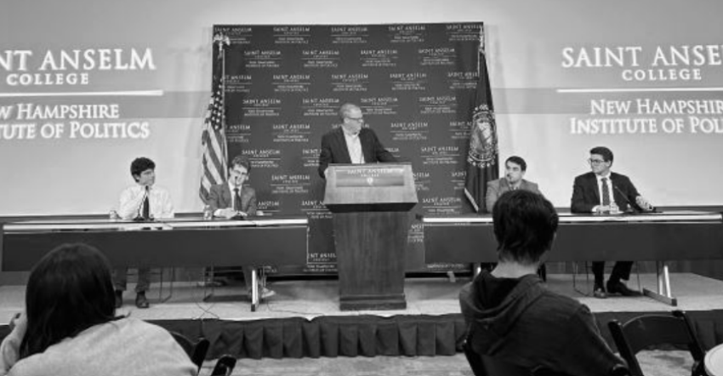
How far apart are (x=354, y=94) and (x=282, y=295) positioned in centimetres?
214

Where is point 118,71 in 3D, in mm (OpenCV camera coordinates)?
(-2513, -1210, 5441)

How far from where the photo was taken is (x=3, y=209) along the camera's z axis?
17.2 ft

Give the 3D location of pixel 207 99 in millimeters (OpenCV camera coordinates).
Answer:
(-1601, -922, 5453)

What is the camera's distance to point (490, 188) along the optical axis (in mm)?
4715

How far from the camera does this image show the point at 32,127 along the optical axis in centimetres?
532

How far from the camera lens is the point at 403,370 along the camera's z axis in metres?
3.12

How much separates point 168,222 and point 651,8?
5.33 m

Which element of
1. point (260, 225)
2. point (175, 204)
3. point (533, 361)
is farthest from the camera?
point (175, 204)

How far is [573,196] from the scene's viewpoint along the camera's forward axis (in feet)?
14.9

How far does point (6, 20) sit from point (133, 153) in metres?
1.88

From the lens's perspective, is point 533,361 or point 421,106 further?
point 421,106

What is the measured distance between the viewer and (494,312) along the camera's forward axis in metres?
1.36

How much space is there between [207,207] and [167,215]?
1.16 ft

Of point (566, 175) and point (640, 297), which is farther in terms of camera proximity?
point (566, 175)

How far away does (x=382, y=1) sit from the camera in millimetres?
5590

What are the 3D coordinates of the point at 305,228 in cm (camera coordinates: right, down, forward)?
(-41, 30, 387)

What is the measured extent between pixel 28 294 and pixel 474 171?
4603 mm

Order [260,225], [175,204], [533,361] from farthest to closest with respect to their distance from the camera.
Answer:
[175,204], [260,225], [533,361]

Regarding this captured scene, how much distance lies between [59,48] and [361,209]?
3.87 m

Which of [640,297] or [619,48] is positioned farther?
[619,48]

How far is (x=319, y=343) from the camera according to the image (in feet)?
11.2

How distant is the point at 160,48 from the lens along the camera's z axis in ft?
18.0
